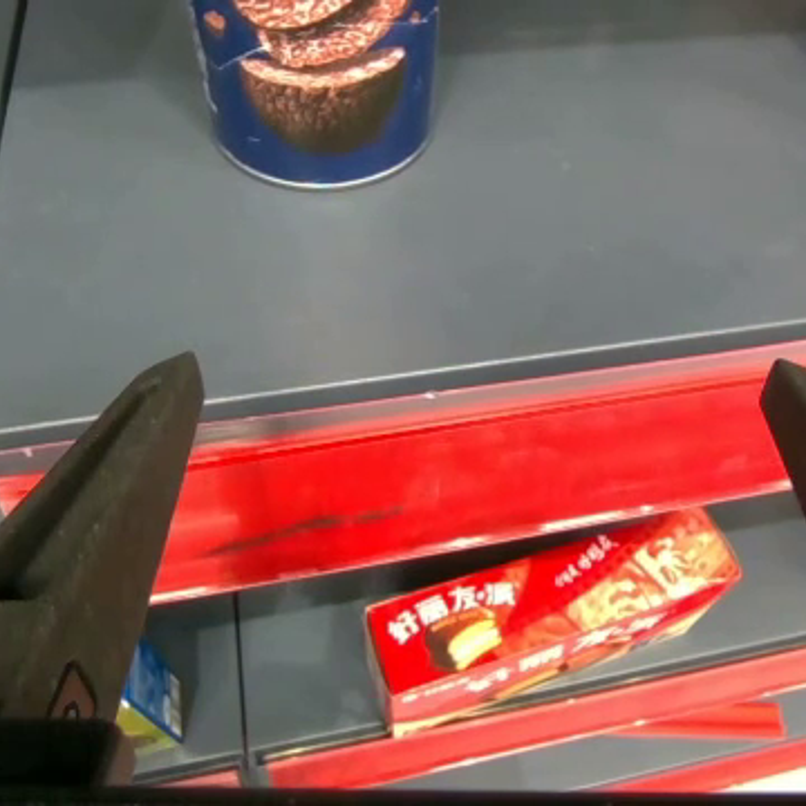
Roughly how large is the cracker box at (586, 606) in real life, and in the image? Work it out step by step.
Physical span ≈ 22.9 cm
Endpoints: (377, 672), (734, 560)
Span in the image = sqrt((734 - 377)^2 + (672 - 560)^2) = 374 px
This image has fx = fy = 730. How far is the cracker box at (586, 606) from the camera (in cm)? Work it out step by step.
Distance = focal length * physical span / span in the image = 730 * 22.9 / 374 = 44.7 cm
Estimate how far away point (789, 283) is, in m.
0.193
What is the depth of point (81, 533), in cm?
8.2
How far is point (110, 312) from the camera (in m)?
0.182
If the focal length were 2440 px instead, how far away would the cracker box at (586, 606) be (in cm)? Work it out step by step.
Distance = focal length * physical span / span in the image = 2440 * 22.9 / 374 = 149.4 cm
